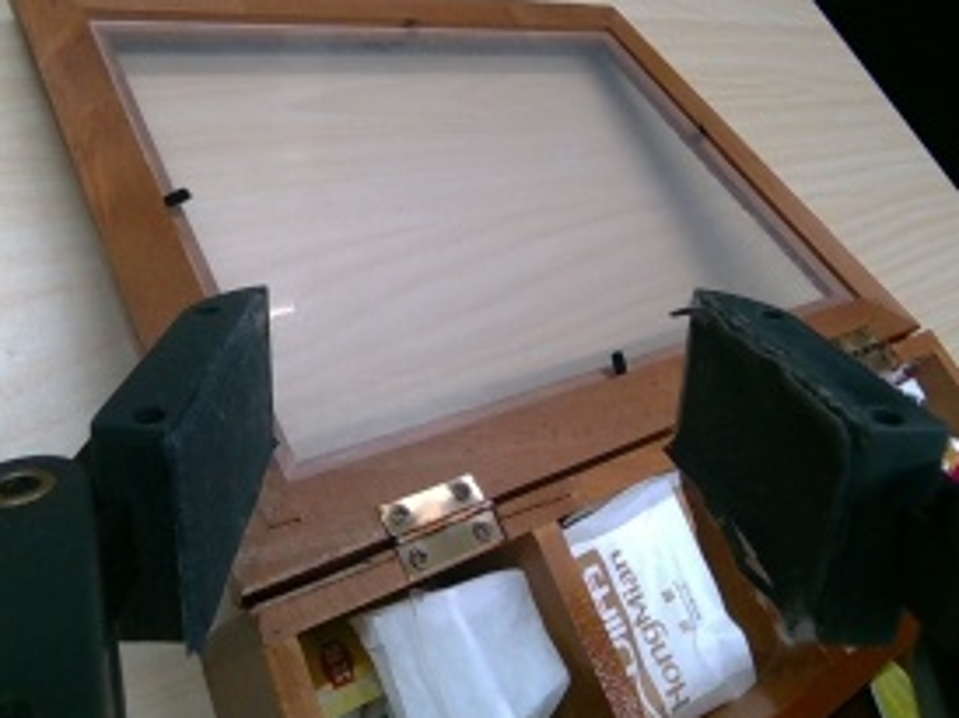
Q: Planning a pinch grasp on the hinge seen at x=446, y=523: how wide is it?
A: 16mm.
